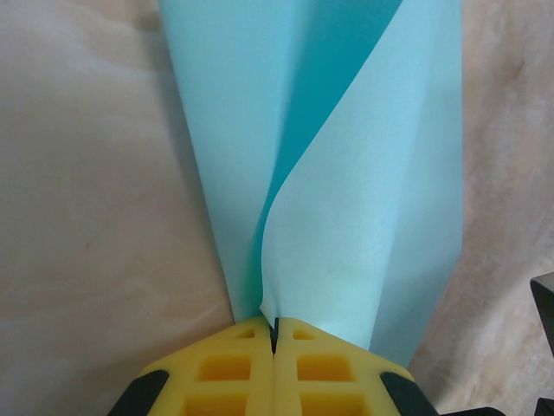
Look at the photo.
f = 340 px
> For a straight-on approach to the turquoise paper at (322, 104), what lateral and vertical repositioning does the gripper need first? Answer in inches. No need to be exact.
Right 0 in, up 2 in
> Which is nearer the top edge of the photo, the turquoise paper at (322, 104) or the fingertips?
The turquoise paper at (322, 104)
